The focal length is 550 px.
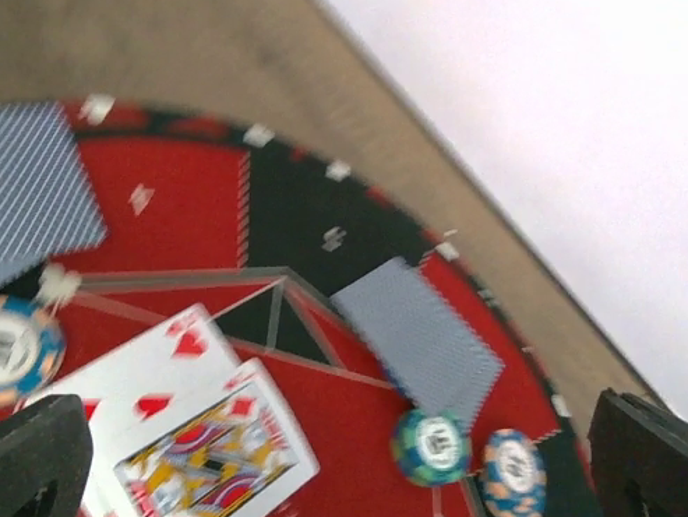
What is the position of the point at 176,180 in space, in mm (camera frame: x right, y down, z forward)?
(-91, -42, 292)

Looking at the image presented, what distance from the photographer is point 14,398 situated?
7.86 inches

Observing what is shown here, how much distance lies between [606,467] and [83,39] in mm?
330

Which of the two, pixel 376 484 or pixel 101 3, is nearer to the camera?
pixel 376 484

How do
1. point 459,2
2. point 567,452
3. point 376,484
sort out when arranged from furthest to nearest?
1. point 459,2
2. point 567,452
3. point 376,484

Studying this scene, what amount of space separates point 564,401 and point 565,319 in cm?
6.9

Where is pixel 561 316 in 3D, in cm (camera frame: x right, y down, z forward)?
(16.4, 4.3, 41.7)

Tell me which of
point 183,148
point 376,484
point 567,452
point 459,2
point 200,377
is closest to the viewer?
point 200,377

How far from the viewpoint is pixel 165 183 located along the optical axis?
11.32 inches

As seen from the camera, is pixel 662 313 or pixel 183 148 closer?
pixel 183 148

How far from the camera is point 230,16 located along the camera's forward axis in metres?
0.38

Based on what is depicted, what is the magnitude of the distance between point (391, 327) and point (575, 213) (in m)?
0.20

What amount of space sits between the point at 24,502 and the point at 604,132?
0.39 m

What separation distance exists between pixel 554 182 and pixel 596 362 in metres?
0.14

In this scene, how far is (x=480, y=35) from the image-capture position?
0.39m

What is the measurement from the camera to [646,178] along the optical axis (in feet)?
1.23

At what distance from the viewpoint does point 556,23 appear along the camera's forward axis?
35.8 centimetres

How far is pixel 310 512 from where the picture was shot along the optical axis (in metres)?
0.25

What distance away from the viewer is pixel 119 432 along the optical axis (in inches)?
8.78

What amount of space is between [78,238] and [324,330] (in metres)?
0.13

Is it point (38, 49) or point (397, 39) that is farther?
point (397, 39)

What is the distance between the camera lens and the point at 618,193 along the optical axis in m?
0.39

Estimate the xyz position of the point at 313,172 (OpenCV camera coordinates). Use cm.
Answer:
(-2.0, -5.6, 34.9)
